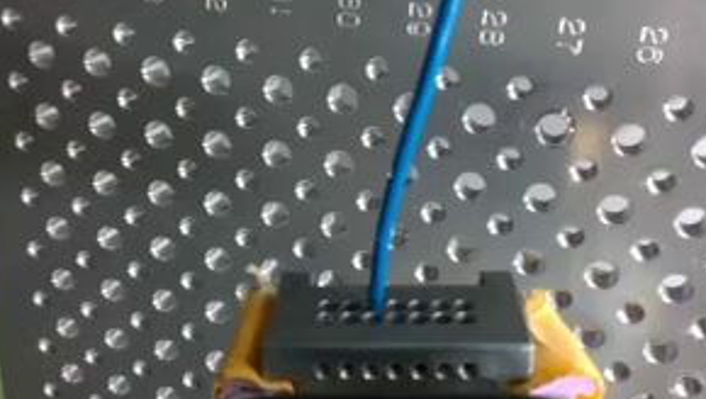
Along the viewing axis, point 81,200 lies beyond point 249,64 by 3.8 centimetres.
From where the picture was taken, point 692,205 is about 19.2 centimetres away.
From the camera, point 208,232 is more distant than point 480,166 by 3.5 centimetres.
